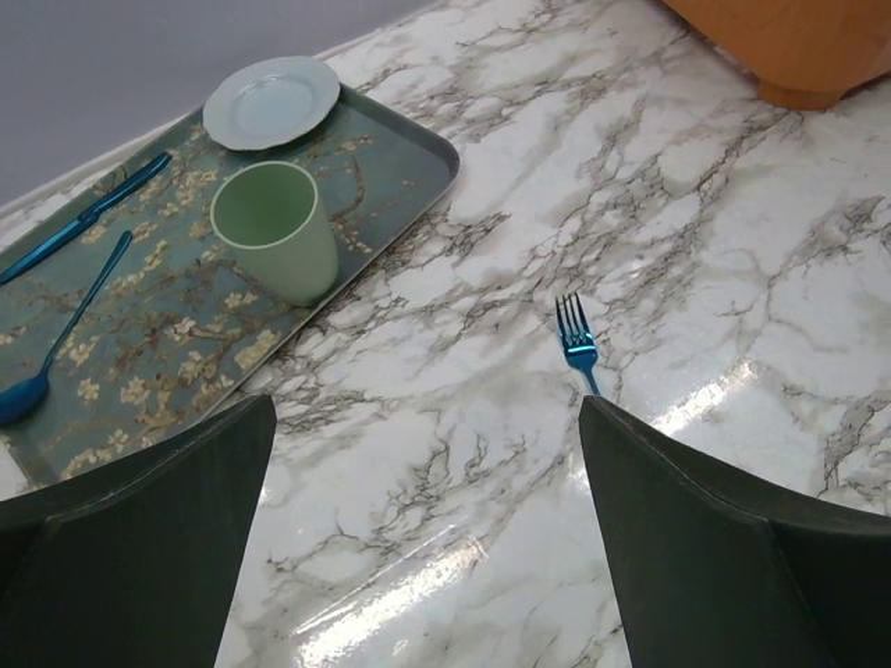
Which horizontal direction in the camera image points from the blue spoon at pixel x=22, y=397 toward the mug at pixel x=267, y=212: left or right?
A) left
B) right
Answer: B)
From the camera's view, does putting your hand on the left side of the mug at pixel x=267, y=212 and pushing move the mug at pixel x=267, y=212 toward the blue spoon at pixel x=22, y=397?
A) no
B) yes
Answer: A)
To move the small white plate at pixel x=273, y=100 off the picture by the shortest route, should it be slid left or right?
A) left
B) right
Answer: A)
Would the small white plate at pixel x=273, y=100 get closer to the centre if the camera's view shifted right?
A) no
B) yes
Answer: A)
